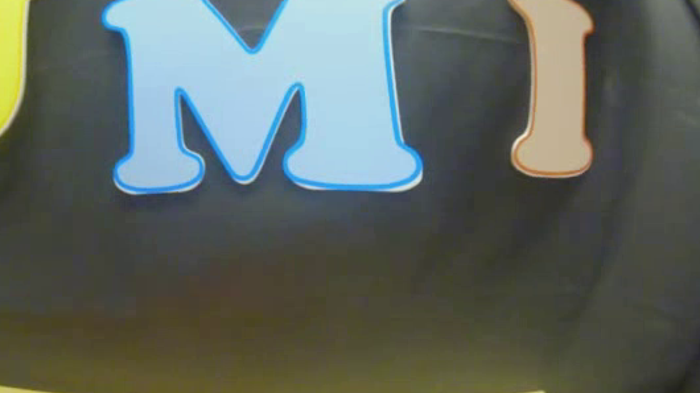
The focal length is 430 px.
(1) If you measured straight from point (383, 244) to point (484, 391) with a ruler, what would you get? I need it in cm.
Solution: 36.6 centimetres
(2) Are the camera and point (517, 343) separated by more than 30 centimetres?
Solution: Yes
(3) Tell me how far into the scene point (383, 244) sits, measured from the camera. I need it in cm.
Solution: 56.3 centimetres
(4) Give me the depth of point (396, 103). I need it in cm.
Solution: 51.7 centimetres
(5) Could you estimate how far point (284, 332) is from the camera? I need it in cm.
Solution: 56.9 centimetres
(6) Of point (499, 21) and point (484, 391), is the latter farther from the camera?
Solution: Yes
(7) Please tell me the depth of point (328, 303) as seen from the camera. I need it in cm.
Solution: 56.9 centimetres
